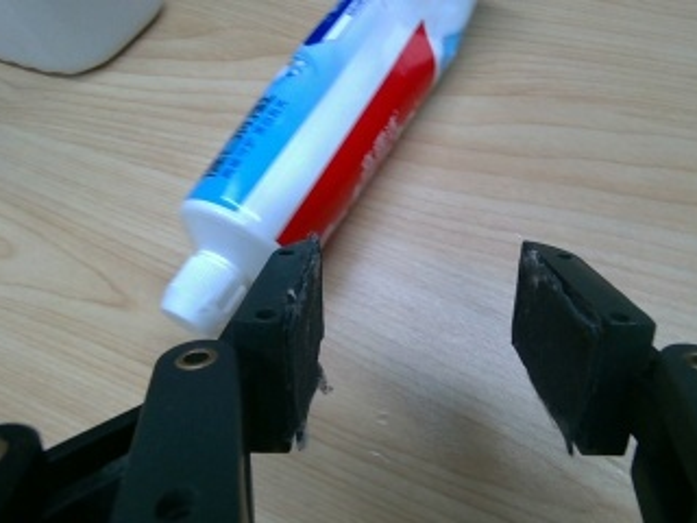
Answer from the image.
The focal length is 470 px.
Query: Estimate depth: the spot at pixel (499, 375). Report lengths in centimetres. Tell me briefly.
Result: Approximately 13.0cm.
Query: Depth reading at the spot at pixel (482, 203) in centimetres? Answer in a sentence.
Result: I'd say 15.8cm.
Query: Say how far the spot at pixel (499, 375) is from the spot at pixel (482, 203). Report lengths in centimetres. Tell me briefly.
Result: Around 5.9cm, point to point.
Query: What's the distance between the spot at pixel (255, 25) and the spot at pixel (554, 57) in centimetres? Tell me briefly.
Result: approx 13.4cm
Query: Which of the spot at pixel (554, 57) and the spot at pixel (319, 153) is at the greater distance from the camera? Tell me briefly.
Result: Probably the spot at pixel (554, 57).
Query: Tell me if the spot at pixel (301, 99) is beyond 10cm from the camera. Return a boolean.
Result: true
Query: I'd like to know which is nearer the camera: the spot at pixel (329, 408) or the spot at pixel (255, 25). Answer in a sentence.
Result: That's the spot at pixel (329, 408).
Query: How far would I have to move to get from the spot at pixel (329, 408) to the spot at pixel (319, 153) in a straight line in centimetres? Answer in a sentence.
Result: That's roughly 7.0cm.
